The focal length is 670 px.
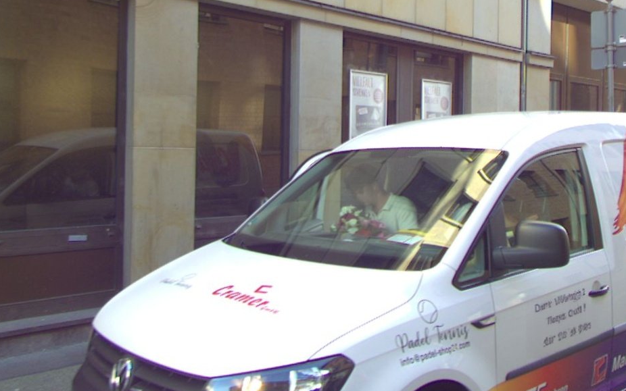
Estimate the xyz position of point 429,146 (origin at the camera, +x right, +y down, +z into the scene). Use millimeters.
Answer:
(612, -249, 3504)

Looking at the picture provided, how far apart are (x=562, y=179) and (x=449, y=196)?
61 centimetres

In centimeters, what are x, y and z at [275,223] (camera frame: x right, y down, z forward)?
(-22, 16, 399)

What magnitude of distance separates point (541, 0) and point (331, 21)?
4.41 meters

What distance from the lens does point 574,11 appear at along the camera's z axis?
1121 cm

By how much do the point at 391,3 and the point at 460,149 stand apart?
4.46 meters

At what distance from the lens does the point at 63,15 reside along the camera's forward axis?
5.11 metres

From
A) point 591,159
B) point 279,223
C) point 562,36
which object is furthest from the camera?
point 562,36

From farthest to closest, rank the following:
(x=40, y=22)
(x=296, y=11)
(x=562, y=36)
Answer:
1. (x=562, y=36)
2. (x=296, y=11)
3. (x=40, y=22)

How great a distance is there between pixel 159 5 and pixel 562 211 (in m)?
3.63

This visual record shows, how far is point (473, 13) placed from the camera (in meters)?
8.58

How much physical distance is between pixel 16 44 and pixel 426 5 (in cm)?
482

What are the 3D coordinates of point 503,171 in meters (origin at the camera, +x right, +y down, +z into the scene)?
(0.88, -0.11, 3.08)

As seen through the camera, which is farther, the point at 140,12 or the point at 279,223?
the point at 140,12

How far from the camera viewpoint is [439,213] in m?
3.63

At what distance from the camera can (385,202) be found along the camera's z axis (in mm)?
4217

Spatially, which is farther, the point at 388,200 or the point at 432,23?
the point at 432,23

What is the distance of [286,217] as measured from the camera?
3992 mm

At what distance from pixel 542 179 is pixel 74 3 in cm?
378

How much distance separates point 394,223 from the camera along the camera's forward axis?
417 cm

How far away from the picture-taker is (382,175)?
418 cm

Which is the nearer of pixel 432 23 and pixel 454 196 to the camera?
pixel 454 196

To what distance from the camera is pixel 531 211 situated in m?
3.78
